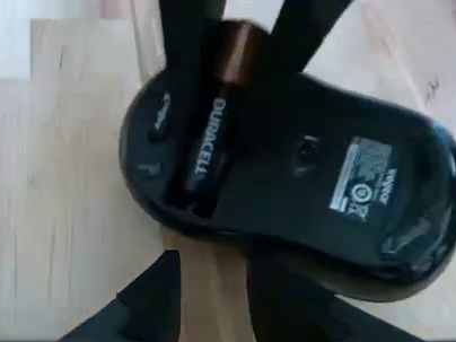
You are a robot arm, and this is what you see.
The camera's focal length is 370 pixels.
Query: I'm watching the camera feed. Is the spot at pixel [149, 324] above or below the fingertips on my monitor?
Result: The spot at pixel [149, 324] appears below the fingertips in the camera image.
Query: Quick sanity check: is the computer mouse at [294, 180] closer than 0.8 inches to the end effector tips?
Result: No.
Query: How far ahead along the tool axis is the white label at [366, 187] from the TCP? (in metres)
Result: Something like 0.008 metres.
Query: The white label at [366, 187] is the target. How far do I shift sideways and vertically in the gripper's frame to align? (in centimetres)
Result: Aligning the claw with the white label at [366, 187] in the gripper's own frame takes 4.4 centimetres to the right and 2.4 centimetres up.
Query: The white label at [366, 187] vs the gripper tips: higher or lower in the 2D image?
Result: In the 2D image, the white label at [366, 187] appears higher than the gripper tips.
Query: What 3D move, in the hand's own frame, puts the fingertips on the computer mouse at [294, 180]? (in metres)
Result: Move the gripper 0.023 metres to the right, 0.025 metres up and 0.010 metres forward.
